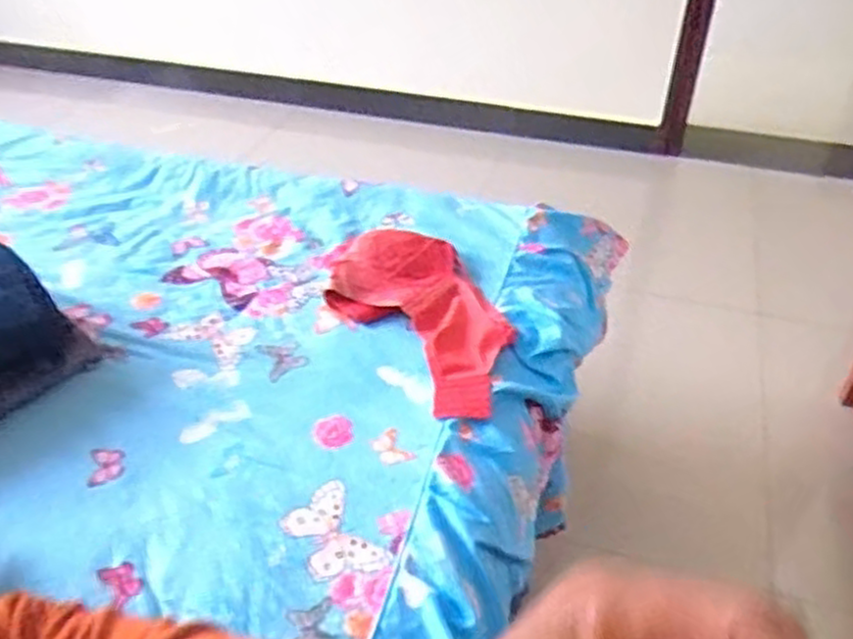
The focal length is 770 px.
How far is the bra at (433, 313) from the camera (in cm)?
106.5
